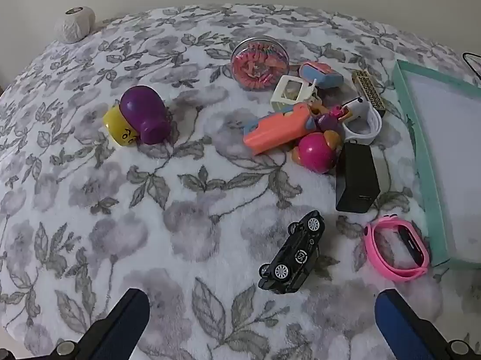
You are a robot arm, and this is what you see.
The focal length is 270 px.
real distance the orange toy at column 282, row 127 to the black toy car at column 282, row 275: 139 mm
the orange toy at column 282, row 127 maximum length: 71 mm
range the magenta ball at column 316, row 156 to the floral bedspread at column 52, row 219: 299 mm
